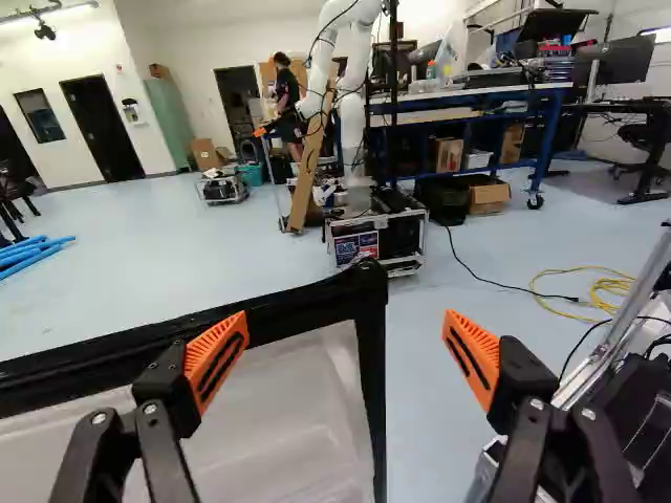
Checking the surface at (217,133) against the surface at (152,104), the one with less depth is the surface at (152,104).
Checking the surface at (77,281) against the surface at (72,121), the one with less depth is the surface at (77,281).
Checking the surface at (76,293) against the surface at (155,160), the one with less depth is the surface at (76,293).
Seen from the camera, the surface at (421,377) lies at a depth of 1.01 m.
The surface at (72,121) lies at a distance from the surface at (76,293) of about 5.54 m.
